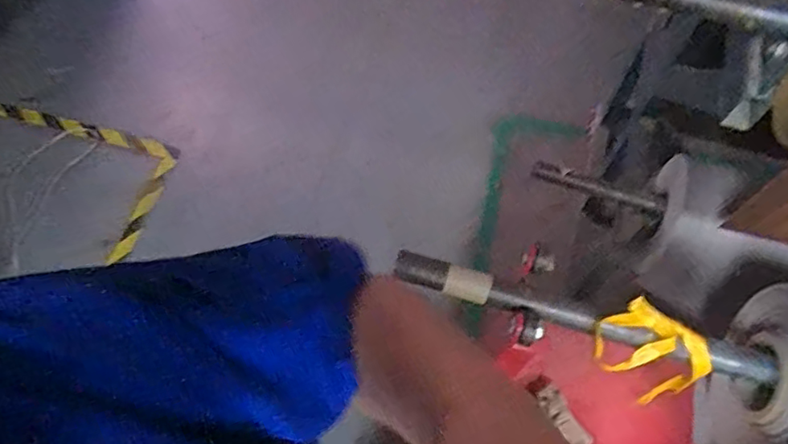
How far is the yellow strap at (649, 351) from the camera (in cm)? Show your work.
Edge pixels: (613, 314), (689, 386)
True size ≈ 11.2 cm
Size in pixels = √((689 - 613)² + (386 - 314)²) = 105 px
Focal length ≈ 560 px
Distance from the camera = focal length × true size / size in pixels = 560 × 11.2 / 105 = 59.7 cm
